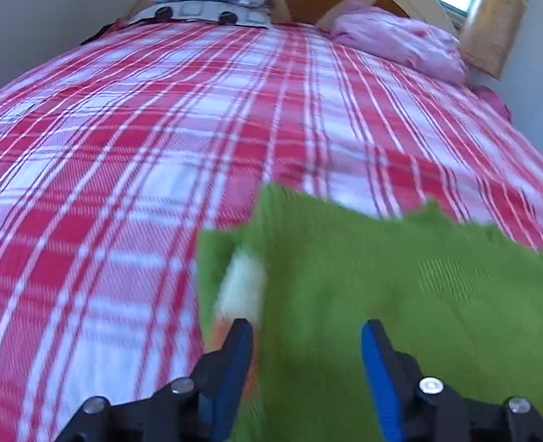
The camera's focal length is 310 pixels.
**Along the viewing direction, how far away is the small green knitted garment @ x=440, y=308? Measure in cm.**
17 centimetres.

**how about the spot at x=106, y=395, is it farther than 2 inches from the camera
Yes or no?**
Yes.

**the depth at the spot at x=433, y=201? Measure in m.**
0.25 metres.

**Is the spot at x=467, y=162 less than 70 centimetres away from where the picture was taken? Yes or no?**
Yes.

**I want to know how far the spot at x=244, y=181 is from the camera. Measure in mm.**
256 millimetres.

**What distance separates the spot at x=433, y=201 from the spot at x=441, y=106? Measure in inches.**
20 inches.

